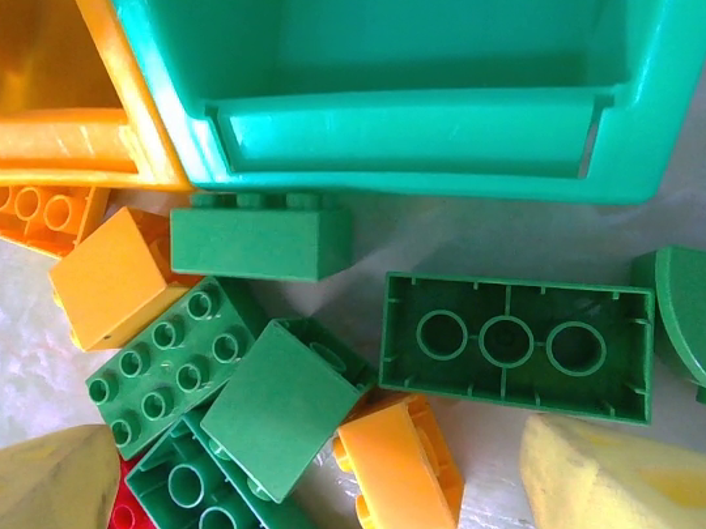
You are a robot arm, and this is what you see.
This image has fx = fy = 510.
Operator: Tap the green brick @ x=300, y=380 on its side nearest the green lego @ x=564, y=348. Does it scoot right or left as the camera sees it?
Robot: Left.
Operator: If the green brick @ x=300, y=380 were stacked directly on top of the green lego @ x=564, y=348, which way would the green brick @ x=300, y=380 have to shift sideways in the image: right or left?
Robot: Right.
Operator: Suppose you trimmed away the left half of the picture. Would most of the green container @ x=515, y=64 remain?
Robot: Yes.
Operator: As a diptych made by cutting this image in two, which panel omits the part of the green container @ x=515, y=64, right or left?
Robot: Left.
